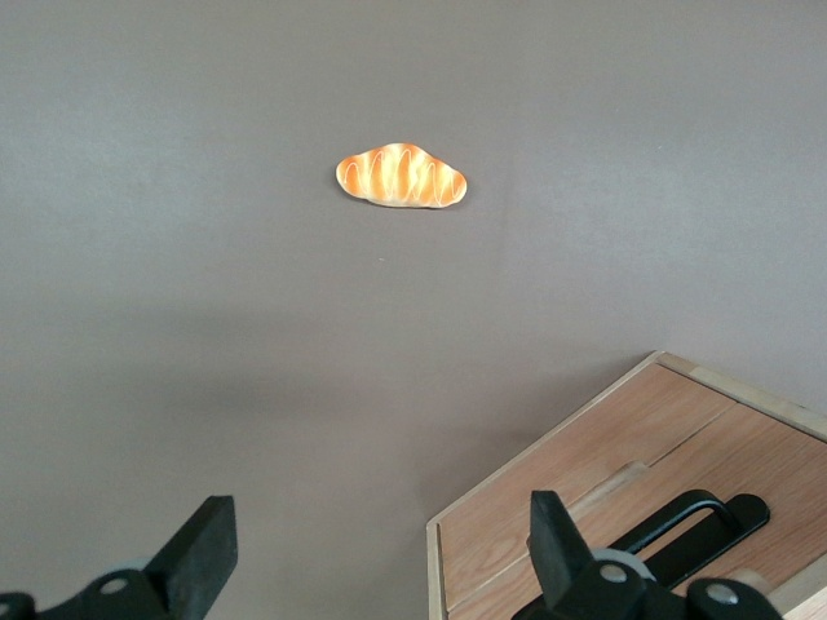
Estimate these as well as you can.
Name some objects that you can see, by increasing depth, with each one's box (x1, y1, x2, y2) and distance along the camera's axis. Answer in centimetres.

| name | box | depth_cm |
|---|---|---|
| wooden box | [426, 353, 827, 620] | 43.5 |
| toy bread loaf | [336, 143, 466, 208] | 50.5 |

